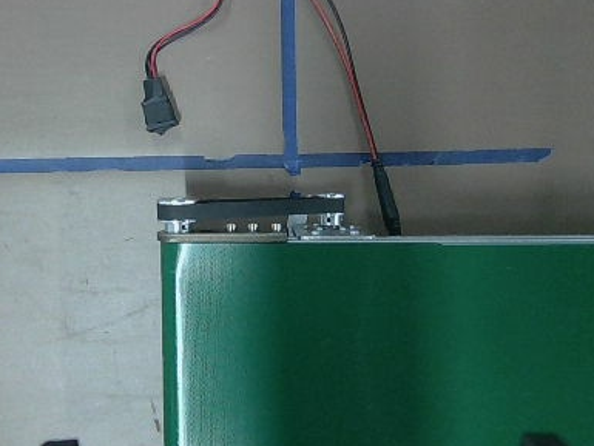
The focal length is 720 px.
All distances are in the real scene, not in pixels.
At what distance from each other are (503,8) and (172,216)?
10.85 inches

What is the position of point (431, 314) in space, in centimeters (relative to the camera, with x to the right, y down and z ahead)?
(8.3, 5.6, 45.6)

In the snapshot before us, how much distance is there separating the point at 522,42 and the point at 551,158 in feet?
0.28

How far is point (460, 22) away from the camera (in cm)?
51.0

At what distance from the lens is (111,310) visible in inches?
20.37

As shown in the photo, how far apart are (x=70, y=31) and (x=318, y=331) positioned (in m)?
0.27

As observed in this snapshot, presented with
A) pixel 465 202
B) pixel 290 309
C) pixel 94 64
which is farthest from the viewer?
pixel 465 202

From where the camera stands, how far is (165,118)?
493 millimetres

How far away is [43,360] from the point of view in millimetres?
518

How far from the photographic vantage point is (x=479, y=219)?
529 mm

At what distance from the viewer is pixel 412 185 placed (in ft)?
1.71

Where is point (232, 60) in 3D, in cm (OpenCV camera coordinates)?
(-4.6, -11.5, 50.1)

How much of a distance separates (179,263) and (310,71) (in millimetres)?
169

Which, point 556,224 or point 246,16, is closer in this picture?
point 246,16

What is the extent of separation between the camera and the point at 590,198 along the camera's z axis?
533mm

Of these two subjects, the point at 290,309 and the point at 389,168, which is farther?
the point at 389,168

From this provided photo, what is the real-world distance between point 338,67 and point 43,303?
273mm

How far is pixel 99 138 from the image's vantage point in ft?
1.64

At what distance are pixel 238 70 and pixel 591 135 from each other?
256mm

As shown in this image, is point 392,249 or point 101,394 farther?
point 101,394

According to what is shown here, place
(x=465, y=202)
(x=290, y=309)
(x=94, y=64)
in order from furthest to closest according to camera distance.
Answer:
(x=465, y=202) > (x=94, y=64) > (x=290, y=309)

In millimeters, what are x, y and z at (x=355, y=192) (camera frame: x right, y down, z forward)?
(42, -22, 519)

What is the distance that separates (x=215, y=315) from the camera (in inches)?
17.53
